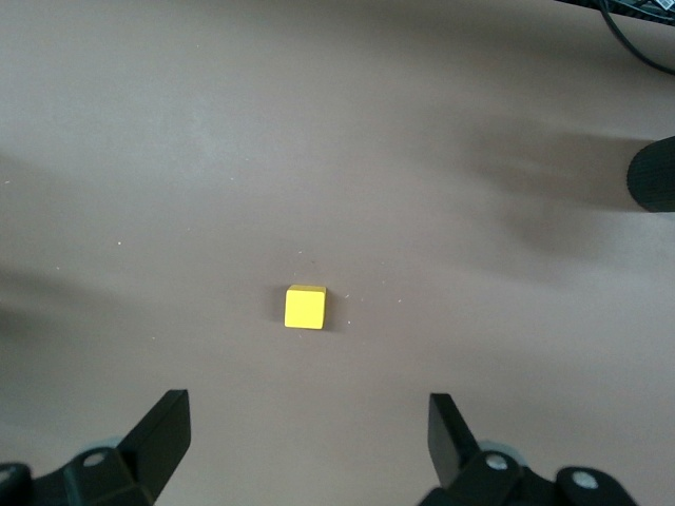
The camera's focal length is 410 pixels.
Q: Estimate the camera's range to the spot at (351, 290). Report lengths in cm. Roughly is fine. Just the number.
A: 58
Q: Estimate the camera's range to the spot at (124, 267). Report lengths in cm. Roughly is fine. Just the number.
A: 59
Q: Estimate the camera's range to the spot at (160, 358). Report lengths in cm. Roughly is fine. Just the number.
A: 60
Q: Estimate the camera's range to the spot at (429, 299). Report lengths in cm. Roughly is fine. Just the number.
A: 57
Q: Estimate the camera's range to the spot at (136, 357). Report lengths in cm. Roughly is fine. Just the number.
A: 60
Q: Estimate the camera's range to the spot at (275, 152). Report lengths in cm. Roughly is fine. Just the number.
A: 57
